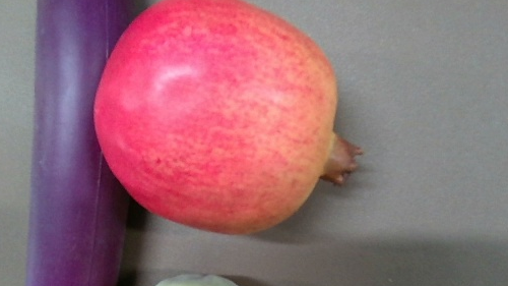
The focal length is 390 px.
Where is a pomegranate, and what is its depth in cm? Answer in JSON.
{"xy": [215, 98], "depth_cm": 9.8}
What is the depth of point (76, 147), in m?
0.144
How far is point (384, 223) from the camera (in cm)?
15.7
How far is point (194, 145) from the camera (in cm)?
10.2
